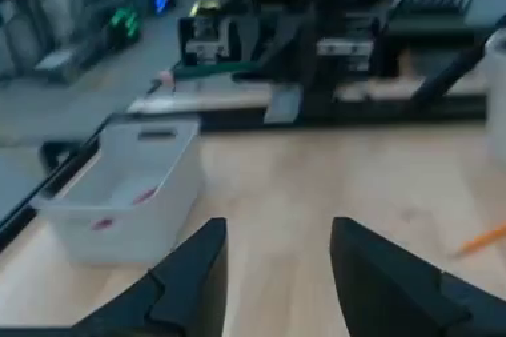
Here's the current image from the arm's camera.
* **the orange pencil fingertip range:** 39.3 cm
